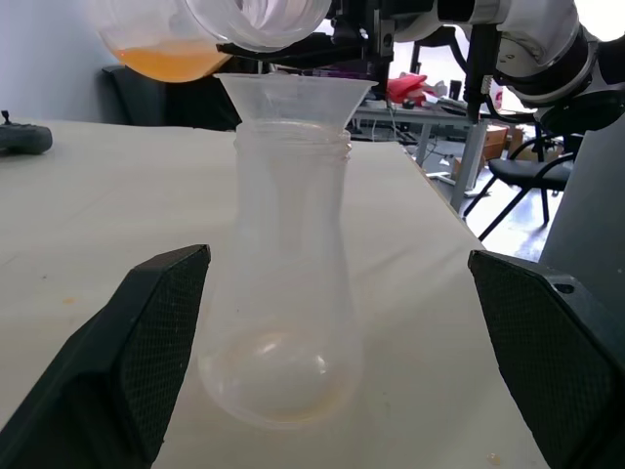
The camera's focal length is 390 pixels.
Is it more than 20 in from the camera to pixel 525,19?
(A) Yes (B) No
B
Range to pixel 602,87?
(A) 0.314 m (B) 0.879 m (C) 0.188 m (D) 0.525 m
A
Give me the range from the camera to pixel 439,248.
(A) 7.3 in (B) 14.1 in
B
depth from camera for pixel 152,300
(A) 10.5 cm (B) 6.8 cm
B
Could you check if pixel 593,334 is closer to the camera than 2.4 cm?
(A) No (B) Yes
A
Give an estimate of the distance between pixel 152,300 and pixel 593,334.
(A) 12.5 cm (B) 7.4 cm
B
